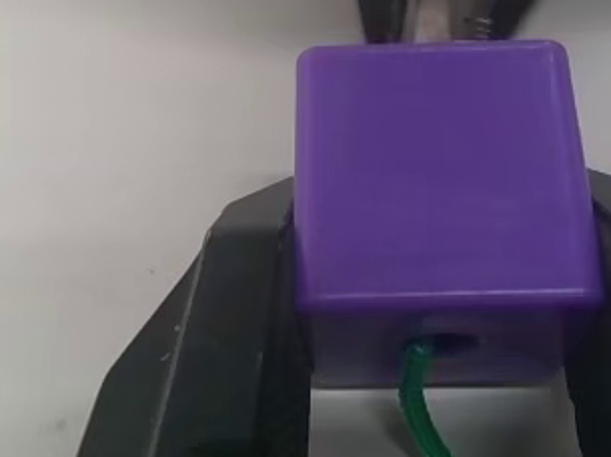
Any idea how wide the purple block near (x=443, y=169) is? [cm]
Maybe 2.9 cm.
